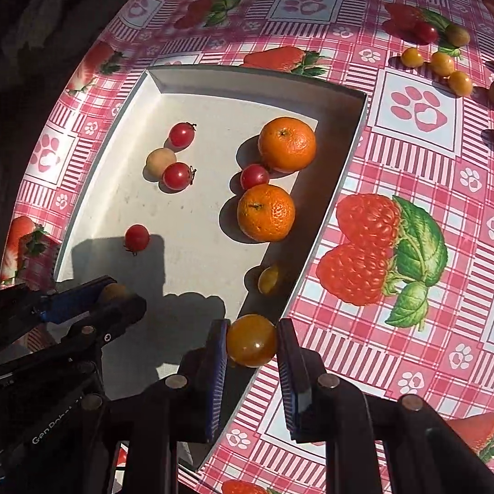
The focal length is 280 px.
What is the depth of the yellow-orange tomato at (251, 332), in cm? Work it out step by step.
True span ~ 2.2 cm
Edge pixels: (251, 313), (251, 367)
Span in pixels = 367 - 313 = 54 px
Depth = focal length * true span / span in pixels = 280 * 2.2 / 54 = 11.4 cm
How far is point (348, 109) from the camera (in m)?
0.173
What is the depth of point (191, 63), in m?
0.246
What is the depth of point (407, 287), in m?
0.165
